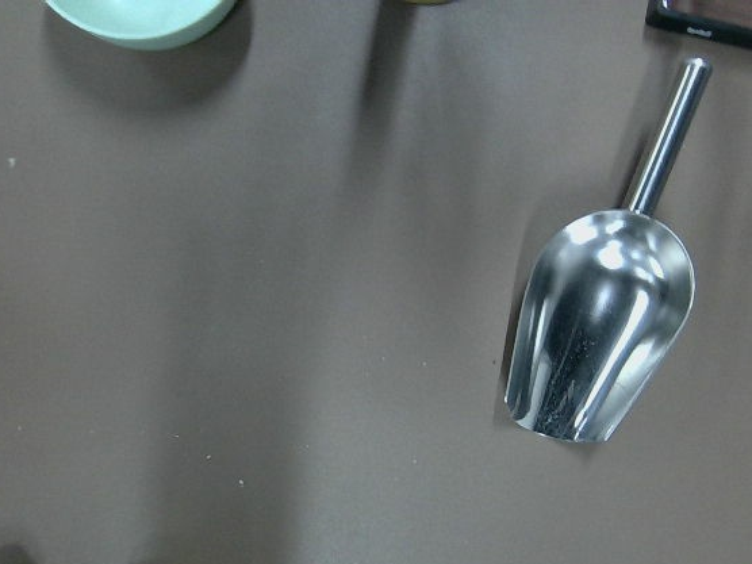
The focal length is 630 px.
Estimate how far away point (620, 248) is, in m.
0.374
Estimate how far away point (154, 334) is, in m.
0.405
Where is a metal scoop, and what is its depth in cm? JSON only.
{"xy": [606, 304], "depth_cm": 38.2}
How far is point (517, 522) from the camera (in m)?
0.407
